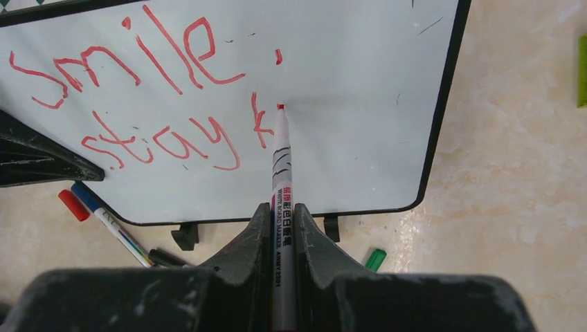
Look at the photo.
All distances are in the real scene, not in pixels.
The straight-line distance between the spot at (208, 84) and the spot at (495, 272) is 30.0 cm.
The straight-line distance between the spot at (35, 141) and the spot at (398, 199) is 27.6 cm.
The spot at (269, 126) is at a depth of 19.7 cm.
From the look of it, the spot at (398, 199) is 24.5 cm from the camera.
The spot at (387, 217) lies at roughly 29.4 cm from the camera.
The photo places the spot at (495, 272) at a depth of 27.8 cm.
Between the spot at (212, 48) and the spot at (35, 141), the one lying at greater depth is the spot at (35, 141).
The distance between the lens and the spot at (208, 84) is 17.3 cm.
